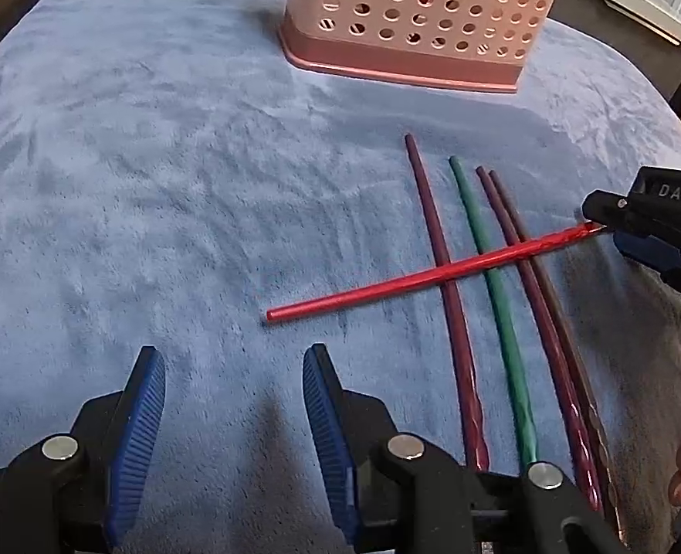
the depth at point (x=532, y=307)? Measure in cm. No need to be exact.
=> Around 21 cm.
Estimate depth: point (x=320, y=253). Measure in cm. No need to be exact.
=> Around 20 cm.
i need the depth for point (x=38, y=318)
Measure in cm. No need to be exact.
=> Around 15 cm.
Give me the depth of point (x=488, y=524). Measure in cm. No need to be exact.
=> Around 8 cm.
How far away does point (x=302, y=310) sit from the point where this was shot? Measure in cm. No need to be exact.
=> Around 18 cm.
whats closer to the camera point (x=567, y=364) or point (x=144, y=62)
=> Point (x=567, y=364).
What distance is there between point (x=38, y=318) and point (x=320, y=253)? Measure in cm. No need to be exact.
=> Around 12 cm.
